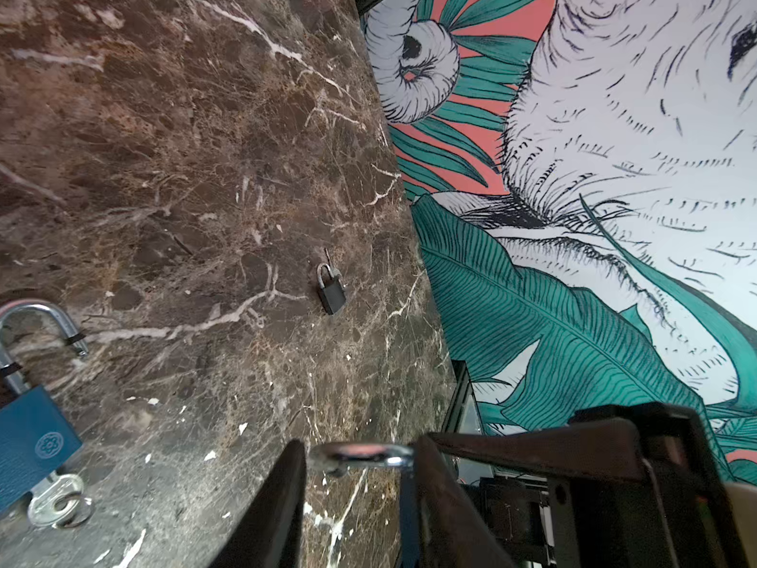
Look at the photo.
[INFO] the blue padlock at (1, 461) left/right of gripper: Left
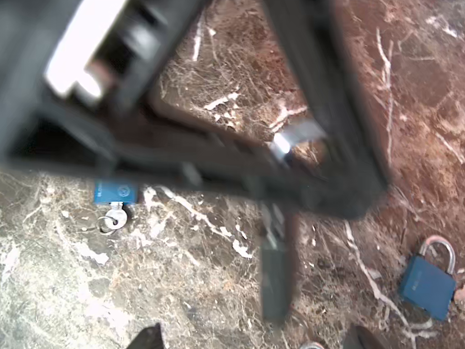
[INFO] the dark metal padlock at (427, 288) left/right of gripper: Right
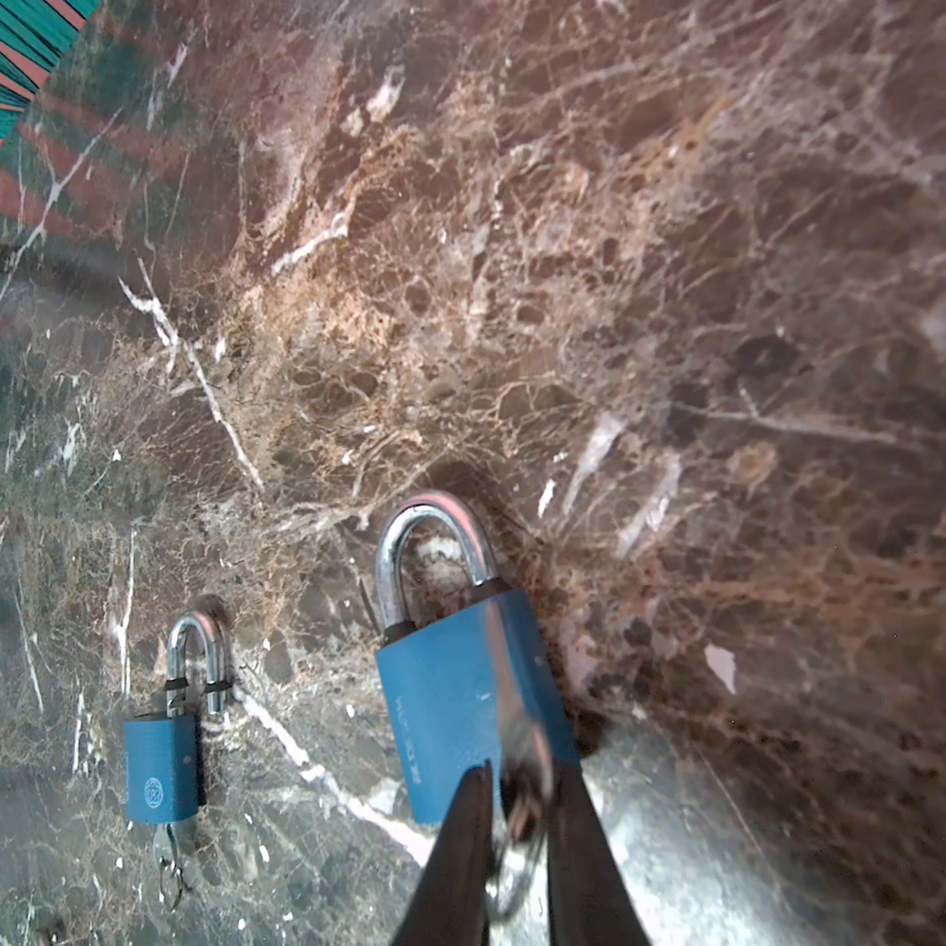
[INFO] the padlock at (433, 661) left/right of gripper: Left
